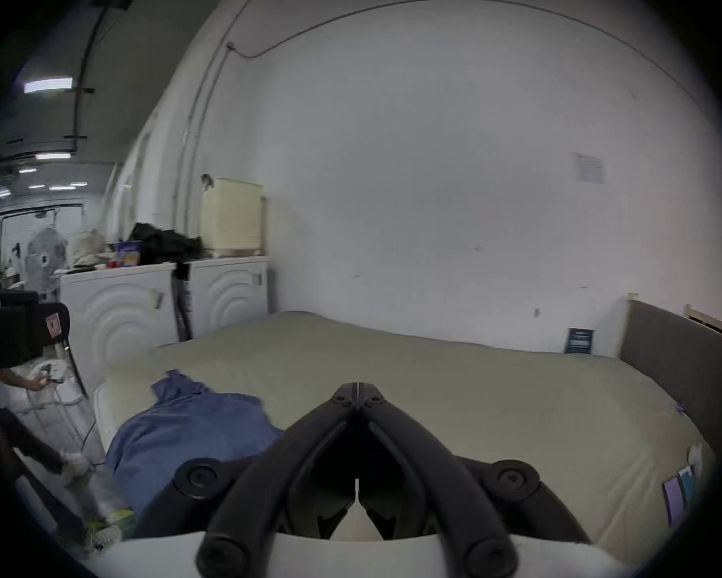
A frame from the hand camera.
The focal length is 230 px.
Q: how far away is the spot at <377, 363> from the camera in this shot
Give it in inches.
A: Approx. 30.6 in
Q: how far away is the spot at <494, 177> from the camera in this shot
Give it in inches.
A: Approx. 35.2 in
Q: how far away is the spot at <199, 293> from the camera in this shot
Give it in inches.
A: Approx. 36.2 in
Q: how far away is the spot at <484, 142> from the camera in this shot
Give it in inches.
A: Approx. 34.6 in
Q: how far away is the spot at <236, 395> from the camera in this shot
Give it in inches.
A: Approx. 20.0 in
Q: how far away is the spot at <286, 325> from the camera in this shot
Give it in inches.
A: Approx. 43.9 in
